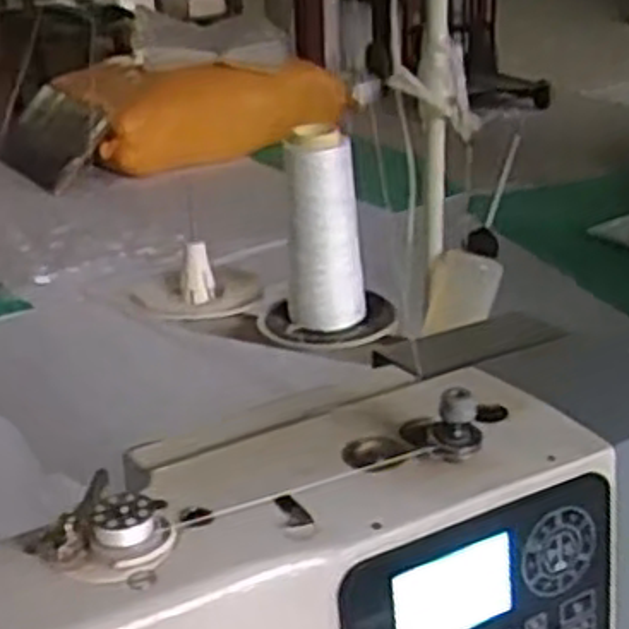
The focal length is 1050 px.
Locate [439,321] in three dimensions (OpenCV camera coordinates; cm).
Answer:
(10.4, 0.6, 86.6)

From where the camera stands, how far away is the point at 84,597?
0.40 m

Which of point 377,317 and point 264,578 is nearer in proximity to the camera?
point 264,578

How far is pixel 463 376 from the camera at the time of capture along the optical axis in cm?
56.4

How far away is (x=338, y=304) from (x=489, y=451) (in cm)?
44.0

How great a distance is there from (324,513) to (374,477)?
32 mm

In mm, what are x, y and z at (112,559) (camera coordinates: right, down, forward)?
(-79, 96, 414)

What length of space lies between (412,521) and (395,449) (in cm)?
5.3

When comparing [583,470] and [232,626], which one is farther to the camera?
[583,470]

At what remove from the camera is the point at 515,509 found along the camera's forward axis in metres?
0.47

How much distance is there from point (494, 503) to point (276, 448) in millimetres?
104

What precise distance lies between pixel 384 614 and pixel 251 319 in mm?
551

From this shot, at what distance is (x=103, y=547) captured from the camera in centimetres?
41.6

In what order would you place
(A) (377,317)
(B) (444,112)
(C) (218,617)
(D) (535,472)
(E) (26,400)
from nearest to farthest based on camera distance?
(C) (218,617) → (D) (535,472) → (B) (444,112) → (A) (377,317) → (E) (26,400)

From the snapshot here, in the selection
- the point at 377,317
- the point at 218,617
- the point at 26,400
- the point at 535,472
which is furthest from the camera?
the point at 26,400

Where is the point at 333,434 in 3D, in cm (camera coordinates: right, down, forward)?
(0.9, 5.7, 49.7)

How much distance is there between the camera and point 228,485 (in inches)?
18.34

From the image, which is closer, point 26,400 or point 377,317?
point 377,317

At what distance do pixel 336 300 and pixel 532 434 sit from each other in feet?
1.40

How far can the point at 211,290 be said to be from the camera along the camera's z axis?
985 millimetres

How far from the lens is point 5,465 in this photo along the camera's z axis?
4.015 feet

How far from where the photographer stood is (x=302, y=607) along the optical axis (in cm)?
42.2

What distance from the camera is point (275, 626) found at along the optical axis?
1.376ft
